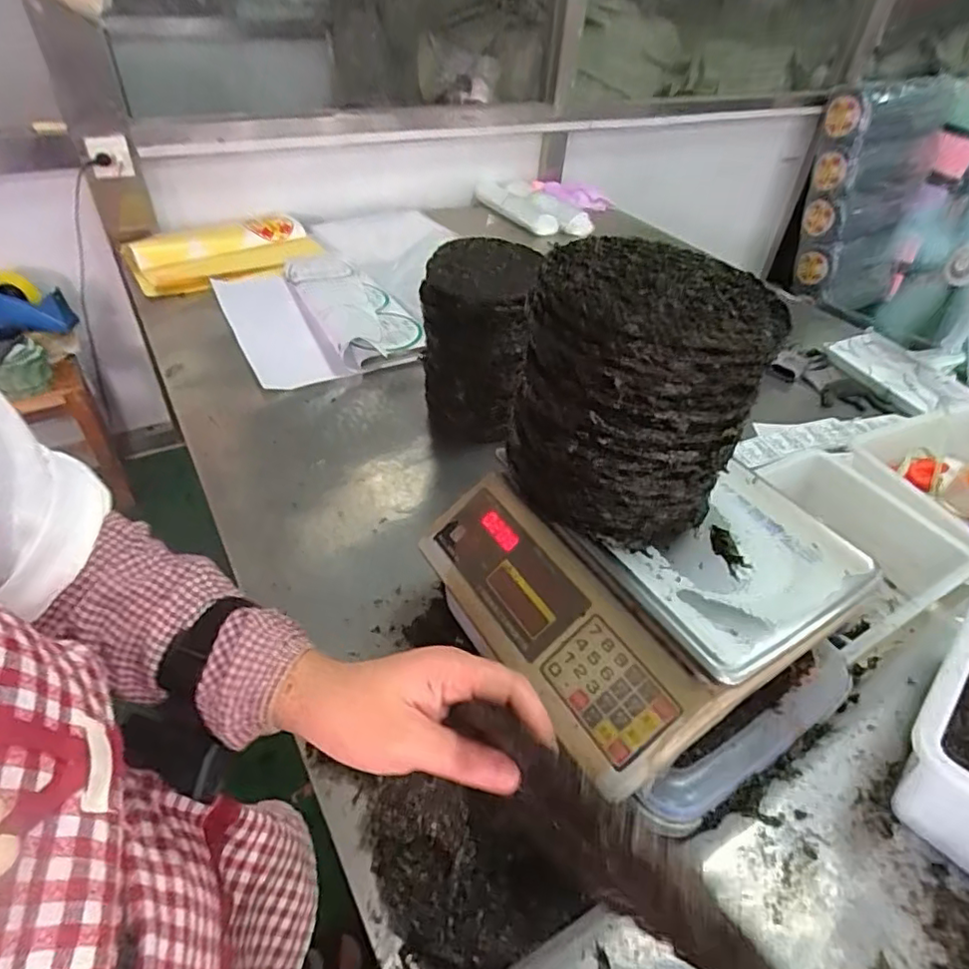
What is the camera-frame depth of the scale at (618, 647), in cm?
62.1
